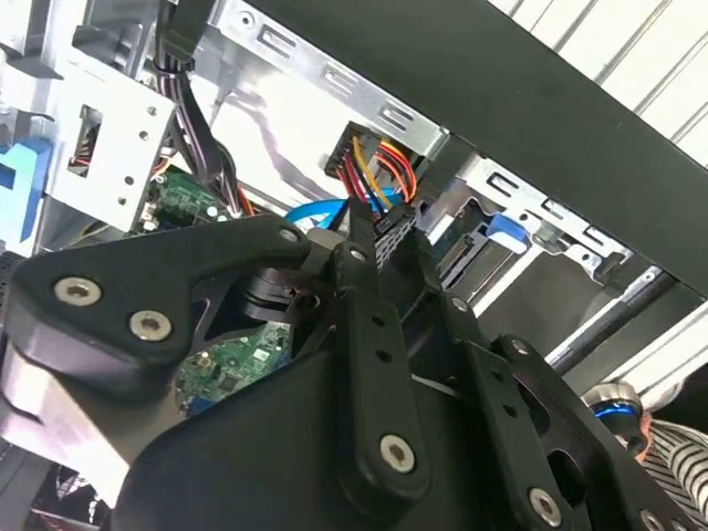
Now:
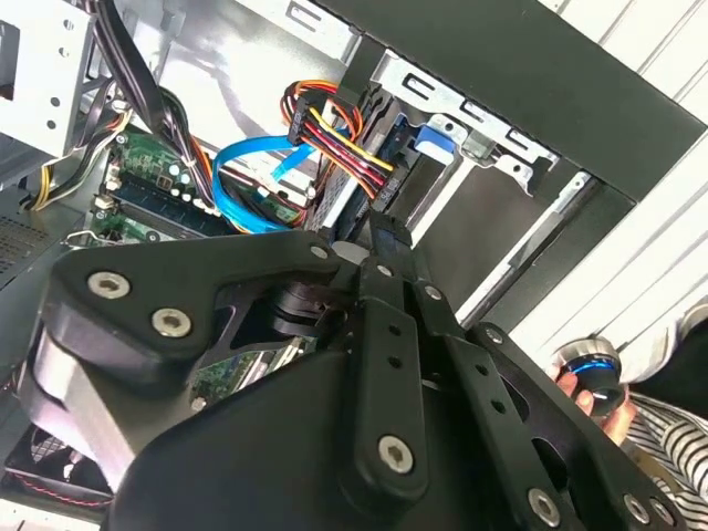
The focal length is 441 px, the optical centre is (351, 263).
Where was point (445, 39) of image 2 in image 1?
[537, 145]
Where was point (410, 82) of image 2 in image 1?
[495, 180]
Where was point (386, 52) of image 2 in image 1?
[474, 152]
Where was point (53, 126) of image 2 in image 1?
[124, 202]
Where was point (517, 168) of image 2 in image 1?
[586, 257]
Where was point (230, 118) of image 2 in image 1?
[270, 161]
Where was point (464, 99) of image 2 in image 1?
[546, 197]
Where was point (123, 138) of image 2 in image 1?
[162, 178]
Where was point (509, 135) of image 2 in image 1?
[586, 231]
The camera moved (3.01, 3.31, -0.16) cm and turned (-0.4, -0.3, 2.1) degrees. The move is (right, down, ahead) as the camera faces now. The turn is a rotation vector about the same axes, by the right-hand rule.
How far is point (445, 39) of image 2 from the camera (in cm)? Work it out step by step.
Same point in image 1: (537, 145)
Lens distortion: small
With the camera's turn undone = (537, 145) rotated by (0.4, 0.3, -2.1) degrees = (536, 135)
Disparity in y = 135 - 39 = 96 px
Pixels from centre = 135 - 263 = -128 px
Depth = (focal length * move down - pixels from centre * move ahead) / disparity = (441 * 3.31 - (-128) * (-0.16)) / 96 = (1459.71 - 20.48) / 96 = 1439.23 / 96 = 15.0 cm
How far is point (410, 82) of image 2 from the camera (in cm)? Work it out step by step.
Same point in image 1: (495, 180)
Lens distortion: small
With the camera's turn undone = (495, 180) rotated by (0.4, 0.3, -2.1) degrees = (495, 171)
Disparity in y = 171 - 82 = 89 px
Pixels from centre = 171 - 263 = -92 px
Depth = (focal length * move down - pixels from centre * move ahead) / disparity = (441 * 3.31 - (-92) * (-0.16)) / 89 = (1459.71 - 14.72) / 89 = 1444.99 / 89 = 16.2 cm
